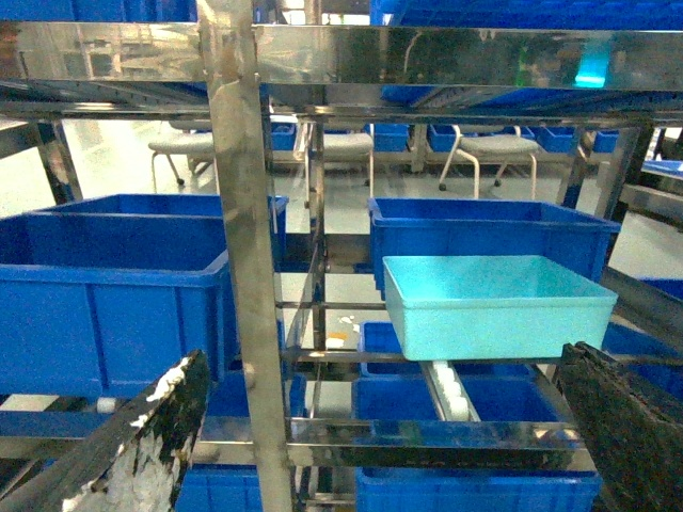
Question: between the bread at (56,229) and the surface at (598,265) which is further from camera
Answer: Bread not visible.

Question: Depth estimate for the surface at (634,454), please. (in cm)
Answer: 7.9

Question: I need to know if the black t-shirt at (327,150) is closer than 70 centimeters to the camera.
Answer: Not visible.

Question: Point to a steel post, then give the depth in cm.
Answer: (251,299), 40.0 centimeters

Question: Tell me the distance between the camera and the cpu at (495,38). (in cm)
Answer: No cpu in view.

